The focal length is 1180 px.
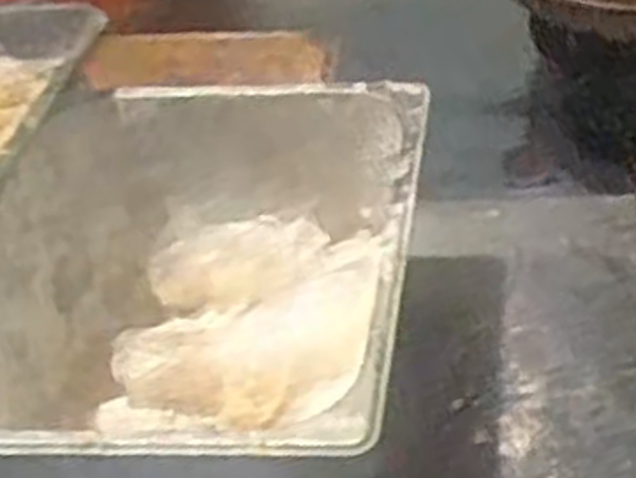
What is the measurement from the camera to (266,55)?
1329 mm

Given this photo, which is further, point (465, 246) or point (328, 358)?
point (465, 246)

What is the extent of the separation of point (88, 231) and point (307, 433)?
340mm

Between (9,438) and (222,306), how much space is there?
0.260m

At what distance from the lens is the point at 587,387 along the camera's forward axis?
2.452 ft

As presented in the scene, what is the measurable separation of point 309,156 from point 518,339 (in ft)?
0.622

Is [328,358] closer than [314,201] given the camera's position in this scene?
Yes

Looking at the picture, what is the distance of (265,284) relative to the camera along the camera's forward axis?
821mm

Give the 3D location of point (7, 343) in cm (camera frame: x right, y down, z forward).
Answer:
(-18.2, 6.2, 72.6)

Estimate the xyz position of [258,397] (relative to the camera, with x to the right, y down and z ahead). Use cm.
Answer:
(-3.6, 9.7, 73.3)

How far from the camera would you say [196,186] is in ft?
2.756

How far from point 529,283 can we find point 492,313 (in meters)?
0.035

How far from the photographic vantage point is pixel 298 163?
820 mm

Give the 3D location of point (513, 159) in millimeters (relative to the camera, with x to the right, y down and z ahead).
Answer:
(213, -87, 1282)

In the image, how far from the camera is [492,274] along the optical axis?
2.780 ft

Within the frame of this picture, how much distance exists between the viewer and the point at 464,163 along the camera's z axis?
1292mm

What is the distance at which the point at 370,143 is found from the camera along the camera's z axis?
0.794 meters

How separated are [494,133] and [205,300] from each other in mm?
573

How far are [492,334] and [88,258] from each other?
0.285 meters

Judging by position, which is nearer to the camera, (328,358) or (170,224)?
(328,358)

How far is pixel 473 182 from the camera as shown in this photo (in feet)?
4.224
